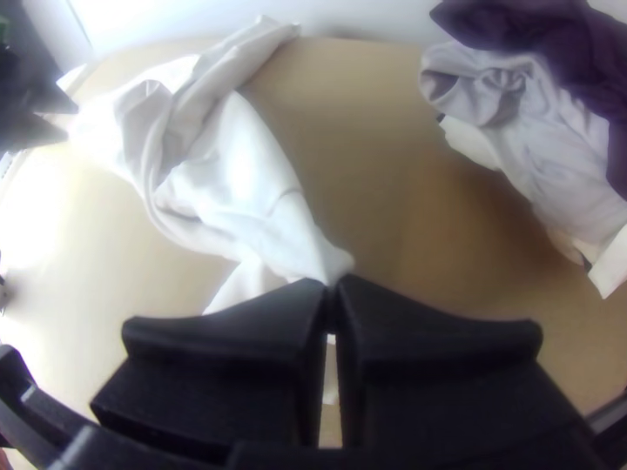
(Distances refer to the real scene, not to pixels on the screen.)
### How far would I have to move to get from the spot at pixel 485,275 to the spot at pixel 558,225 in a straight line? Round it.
8 centimeters

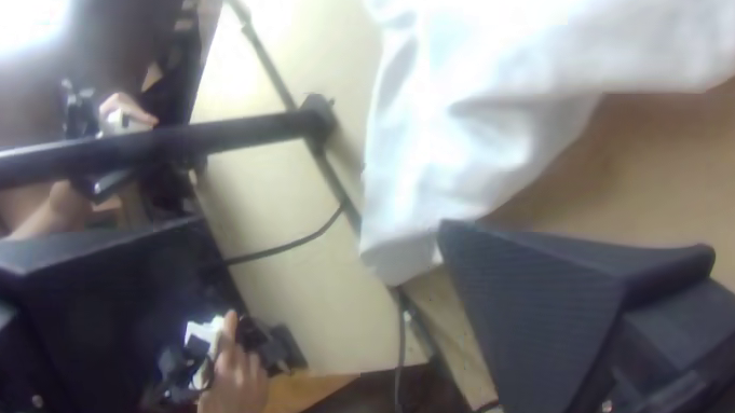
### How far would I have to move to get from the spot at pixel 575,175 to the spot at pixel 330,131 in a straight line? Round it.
22 centimeters

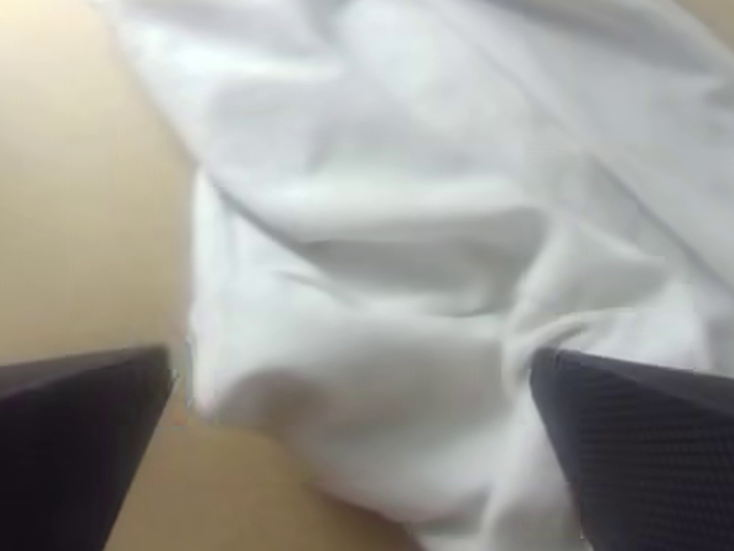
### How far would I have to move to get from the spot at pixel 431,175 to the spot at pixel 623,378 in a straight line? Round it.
17 centimeters

